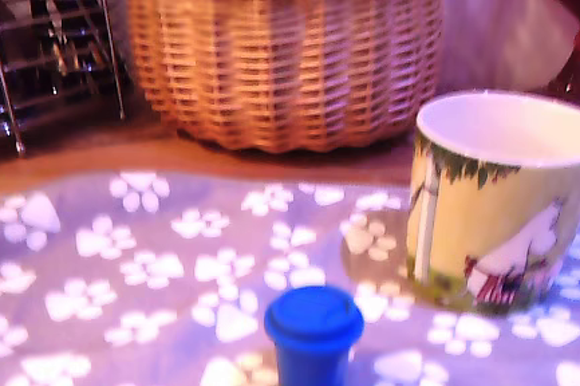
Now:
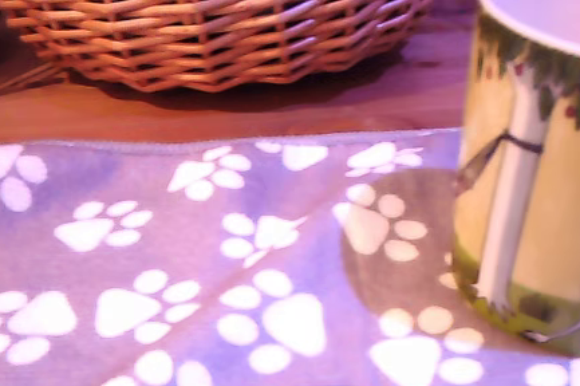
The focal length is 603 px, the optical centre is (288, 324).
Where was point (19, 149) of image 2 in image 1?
[154, 175]
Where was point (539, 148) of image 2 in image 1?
[436, 193]
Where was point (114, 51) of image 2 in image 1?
[214, 122]
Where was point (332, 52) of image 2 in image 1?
[356, 135]
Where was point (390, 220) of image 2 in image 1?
[374, 236]
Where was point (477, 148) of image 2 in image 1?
[413, 193]
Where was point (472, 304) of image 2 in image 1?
[413, 285]
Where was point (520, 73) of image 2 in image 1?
[427, 155]
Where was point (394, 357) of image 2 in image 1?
[362, 305]
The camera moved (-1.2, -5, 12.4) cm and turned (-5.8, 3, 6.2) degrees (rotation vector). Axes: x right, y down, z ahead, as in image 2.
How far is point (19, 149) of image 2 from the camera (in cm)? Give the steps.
Match in image 1: (154, 175)
Lens distortion: small
With the camera's turn undone = (154, 175) rotated by (5.8, -3, -6.2) degrees = (96, 124)
Shift in x = 96 - 19 = 77 px
Pixels from centre = 96 - 288 = -192 px
Depth = (focal length * move right - pixels from centre * move ahead) / shift = (603 * (-1.2) - (-192) * 12.4) / 77 = (-723.6 - (-2380.8)) / 77 = 1657.2 / 77 = 21.5 cm
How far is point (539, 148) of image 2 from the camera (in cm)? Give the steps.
Match in image 1: (436, 193)
Lens distortion: small
With the camera's turn undone = (436, 193) rotated by (5.8, -3, -6.2) degrees = (388, 115)
Shift in x = 388 - 539 = -151 px
Pixels from centre = 388 - 288 = 100 px
Depth = (focal length * move right - pixels from centre * move ahead) / shift = (603 * (-1.2) - 100 * 12.4) / (-151) = (-723.6 - 1240) / (-151) = -1963.6 / (-151) = 13.0 cm
